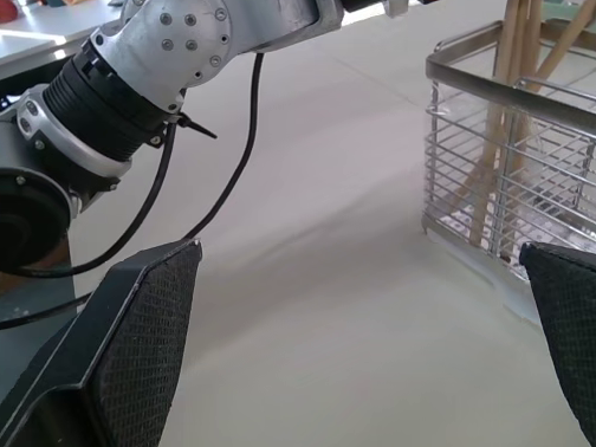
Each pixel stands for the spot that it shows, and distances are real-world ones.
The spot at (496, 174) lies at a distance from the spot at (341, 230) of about 13 cm.
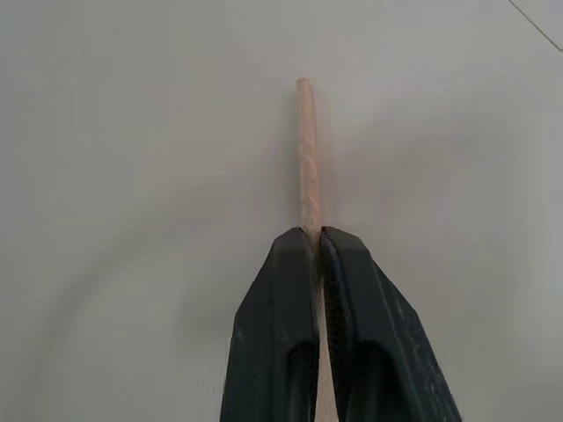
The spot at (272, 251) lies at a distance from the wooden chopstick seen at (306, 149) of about 4 cm.
